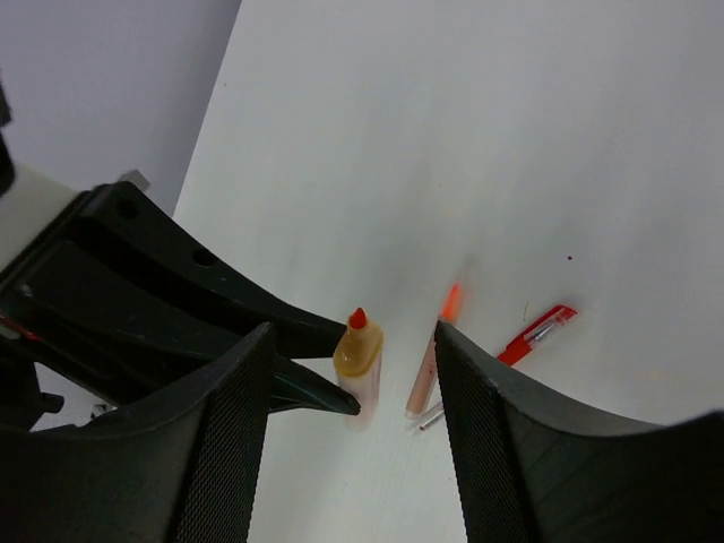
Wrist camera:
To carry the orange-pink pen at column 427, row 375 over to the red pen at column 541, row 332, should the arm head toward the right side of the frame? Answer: Yes
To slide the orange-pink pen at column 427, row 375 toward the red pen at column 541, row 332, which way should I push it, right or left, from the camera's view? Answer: Right
